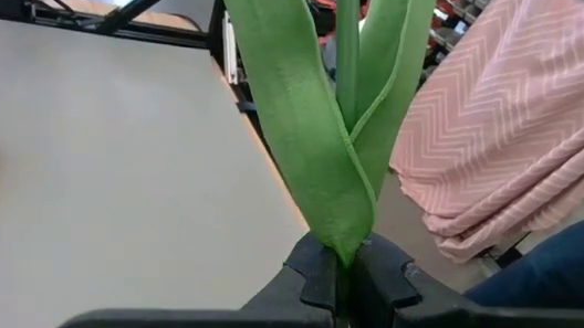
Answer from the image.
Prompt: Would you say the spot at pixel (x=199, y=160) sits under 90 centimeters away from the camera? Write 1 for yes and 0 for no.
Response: 1

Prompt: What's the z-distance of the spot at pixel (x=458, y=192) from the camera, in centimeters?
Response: The spot at pixel (x=458, y=192) is at a depth of 199.5 centimeters.

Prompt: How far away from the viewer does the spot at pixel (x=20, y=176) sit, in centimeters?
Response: The spot at pixel (x=20, y=176) lies at roughly 42.4 centimeters from the camera.

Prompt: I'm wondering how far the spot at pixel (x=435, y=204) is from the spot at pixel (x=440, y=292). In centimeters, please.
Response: Between the spot at pixel (x=440, y=292) and the spot at pixel (x=435, y=204), the distance is 222.1 centimeters.

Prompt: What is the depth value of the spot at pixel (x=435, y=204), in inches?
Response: The spot at pixel (x=435, y=204) lies at roughly 83.0 inches from the camera.

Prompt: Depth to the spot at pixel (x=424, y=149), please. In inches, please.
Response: The range from the camera to the spot at pixel (x=424, y=149) is 86.4 inches.

